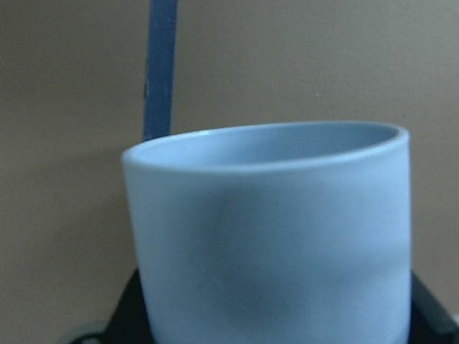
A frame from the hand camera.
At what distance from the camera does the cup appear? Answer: 118 mm
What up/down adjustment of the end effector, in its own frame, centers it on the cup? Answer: up: 34 mm
